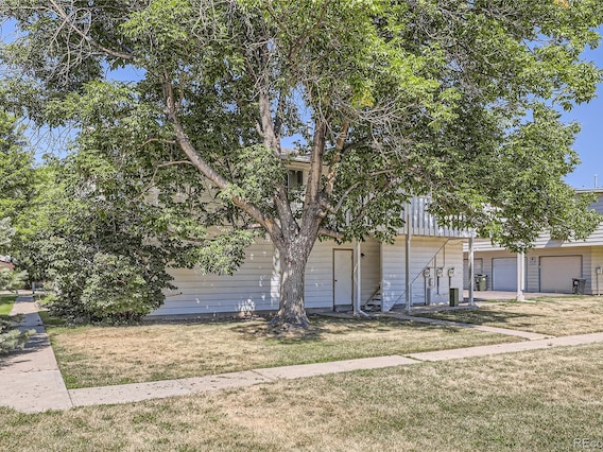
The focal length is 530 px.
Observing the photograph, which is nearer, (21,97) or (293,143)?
(21,97)

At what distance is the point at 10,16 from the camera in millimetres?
10645

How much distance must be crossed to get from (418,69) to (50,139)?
27.6 ft

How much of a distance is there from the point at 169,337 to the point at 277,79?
228 inches

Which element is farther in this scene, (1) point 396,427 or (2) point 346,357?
(2) point 346,357

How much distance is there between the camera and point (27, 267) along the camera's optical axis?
13444 mm

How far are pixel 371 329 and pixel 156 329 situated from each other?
5.13 metres

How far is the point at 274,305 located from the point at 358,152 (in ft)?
20.8

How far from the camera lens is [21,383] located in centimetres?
671

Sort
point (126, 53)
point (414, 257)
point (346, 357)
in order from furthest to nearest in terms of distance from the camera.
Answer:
point (414, 257) > point (126, 53) > point (346, 357)

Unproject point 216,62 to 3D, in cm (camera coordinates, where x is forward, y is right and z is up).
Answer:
(1021, -166, 319)

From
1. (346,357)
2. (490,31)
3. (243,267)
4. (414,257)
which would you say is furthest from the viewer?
(414,257)

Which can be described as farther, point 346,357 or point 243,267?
point 243,267

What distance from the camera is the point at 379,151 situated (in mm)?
11005

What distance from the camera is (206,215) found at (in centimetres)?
1401

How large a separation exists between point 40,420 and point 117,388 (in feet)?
4.52

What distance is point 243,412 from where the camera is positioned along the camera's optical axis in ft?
17.9

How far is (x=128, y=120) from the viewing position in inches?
403

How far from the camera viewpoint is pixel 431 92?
31.7 feet

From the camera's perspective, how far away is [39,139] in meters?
12.2

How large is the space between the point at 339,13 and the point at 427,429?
6.23 m

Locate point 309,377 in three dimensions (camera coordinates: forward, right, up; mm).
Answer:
(7117, 108, -2050)

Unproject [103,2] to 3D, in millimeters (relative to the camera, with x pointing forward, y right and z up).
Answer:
(11438, -4310, 4864)
